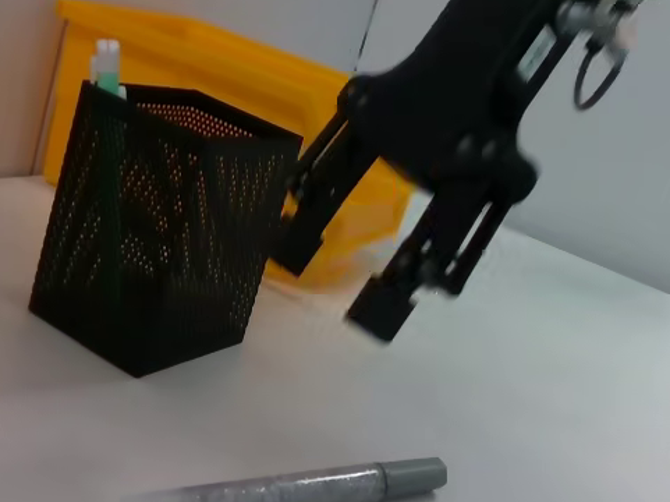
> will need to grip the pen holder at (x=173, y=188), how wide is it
~0.096 meters
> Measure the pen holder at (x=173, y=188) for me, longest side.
~0.142 meters
